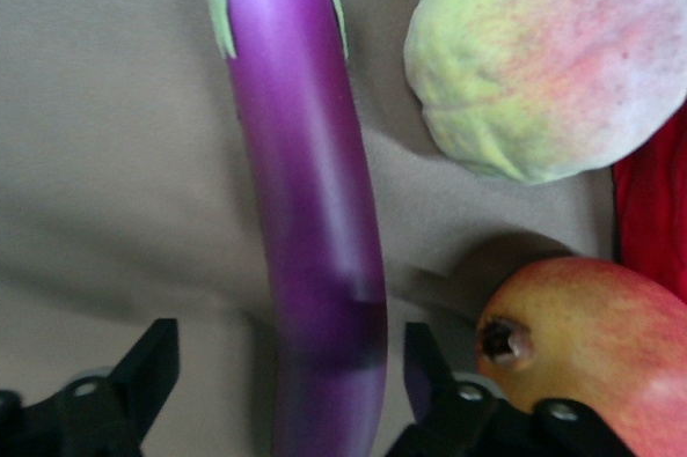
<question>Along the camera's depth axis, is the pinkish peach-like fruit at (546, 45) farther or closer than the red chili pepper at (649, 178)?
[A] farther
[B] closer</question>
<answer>[B] closer</answer>
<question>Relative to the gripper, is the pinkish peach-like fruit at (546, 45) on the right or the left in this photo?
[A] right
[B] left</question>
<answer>[A] right</answer>
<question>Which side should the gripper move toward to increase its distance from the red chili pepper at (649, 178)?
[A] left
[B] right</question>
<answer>[A] left</answer>
